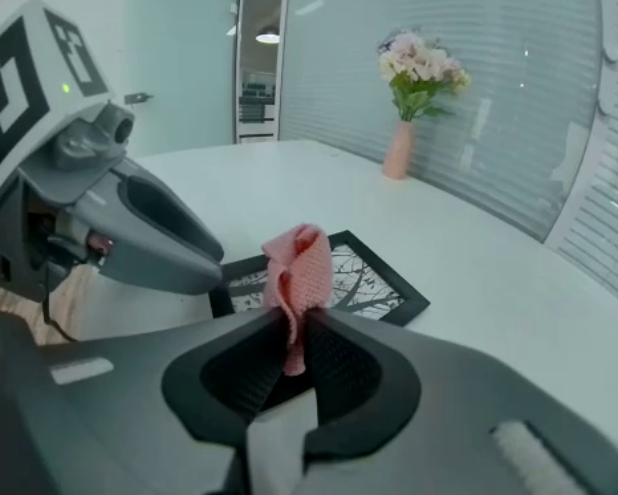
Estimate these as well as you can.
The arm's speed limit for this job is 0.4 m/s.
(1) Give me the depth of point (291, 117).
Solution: 776 millimeters.
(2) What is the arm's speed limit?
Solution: The arm's speed limit is 0.4 m/s.
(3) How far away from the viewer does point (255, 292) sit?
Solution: 152 millimeters.
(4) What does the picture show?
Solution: A gripper holds a pink cloth over a white table with a black-framed picture and a vase of flowers, while another gripper is visible at the left.
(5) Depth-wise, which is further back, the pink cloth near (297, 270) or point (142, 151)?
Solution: Point (142, 151).
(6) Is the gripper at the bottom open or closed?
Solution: Closed on a cloth.
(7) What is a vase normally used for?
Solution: It is used to hold and display flowers.
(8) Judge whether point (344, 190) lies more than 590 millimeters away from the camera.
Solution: No.
